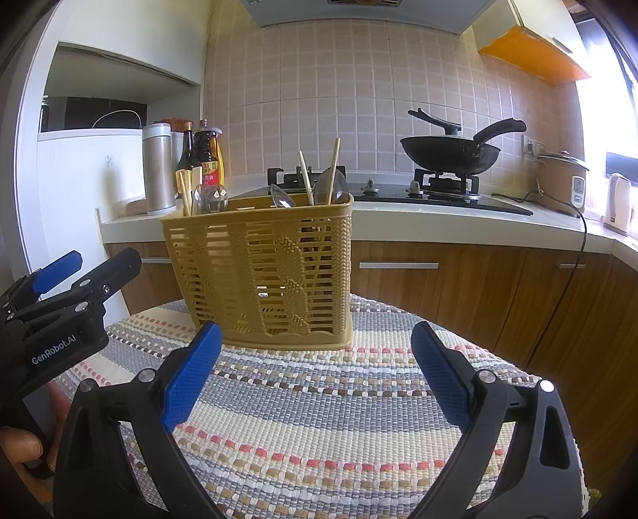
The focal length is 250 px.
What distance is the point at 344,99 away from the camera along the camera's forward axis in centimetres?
81.0

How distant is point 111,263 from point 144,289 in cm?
52.0

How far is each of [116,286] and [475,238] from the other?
0.472 m

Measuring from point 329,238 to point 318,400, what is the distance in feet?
0.449

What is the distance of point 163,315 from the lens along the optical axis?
0.301 metres

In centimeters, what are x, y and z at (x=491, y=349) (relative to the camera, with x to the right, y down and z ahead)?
(43.8, 22.6, 47.8)

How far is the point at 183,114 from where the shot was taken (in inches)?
33.03

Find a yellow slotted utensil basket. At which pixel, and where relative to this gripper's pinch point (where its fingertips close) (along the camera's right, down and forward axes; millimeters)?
(263, 275), offset (-49, -23, 83)

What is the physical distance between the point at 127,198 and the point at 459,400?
0.796 meters

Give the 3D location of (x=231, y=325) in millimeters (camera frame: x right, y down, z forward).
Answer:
(-92, 69, 243)

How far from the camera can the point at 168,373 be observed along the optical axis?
0.222 feet

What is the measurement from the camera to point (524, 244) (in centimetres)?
35.5

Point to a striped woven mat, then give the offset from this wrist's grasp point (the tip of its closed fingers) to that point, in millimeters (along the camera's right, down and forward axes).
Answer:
(319, 407), offset (0, 85, 48)

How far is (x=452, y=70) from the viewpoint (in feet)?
2.263

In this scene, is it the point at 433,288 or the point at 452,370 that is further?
the point at 433,288

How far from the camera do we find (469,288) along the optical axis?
1.390 ft

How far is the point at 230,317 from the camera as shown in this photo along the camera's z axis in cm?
23.9

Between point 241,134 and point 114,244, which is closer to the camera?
point 114,244

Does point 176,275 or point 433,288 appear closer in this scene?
point 176,275
